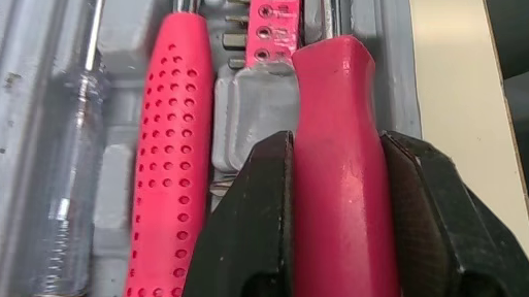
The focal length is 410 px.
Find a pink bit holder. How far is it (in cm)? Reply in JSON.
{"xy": [278, 11], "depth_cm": 13.0}
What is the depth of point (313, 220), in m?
0.081
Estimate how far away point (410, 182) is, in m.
0.077
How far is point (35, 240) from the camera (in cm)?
11.1
